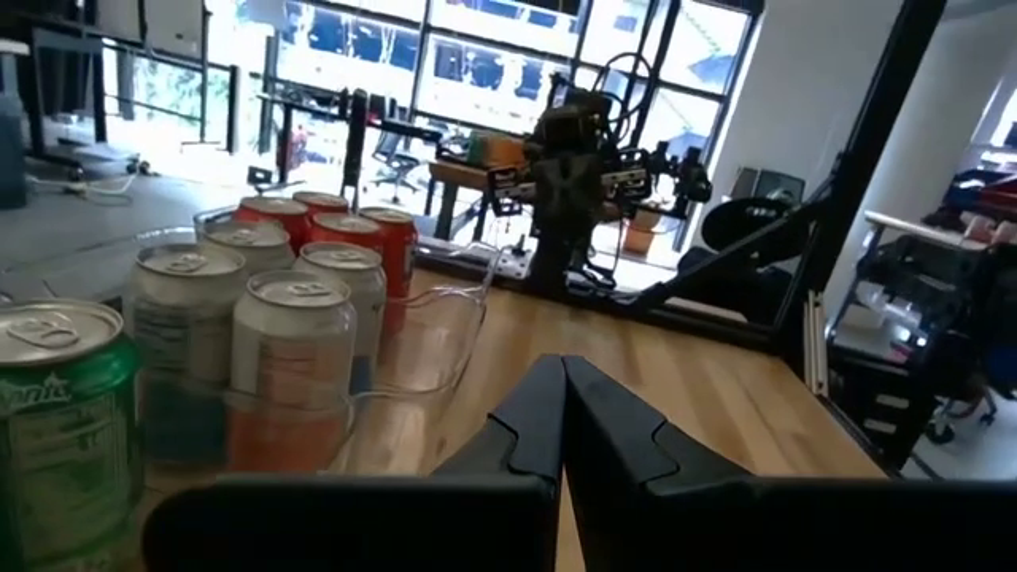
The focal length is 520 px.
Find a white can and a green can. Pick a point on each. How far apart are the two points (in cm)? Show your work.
White can: at (294, 315), depth ≈ 27.1 cm
Green can: at (72, 469), depth ≈ 19.8 cm
Difference in the image plane ≈ 8.0 cm
Depth difference = 27.1 - 19.8 = 7.3 cm
Total distance = √(difference in the image plane² + depth difference²) = √(8.0² + 7.3²) = 10.8 cm
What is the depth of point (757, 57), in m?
2.936
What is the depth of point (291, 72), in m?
3.266
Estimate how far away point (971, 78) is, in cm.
254.4
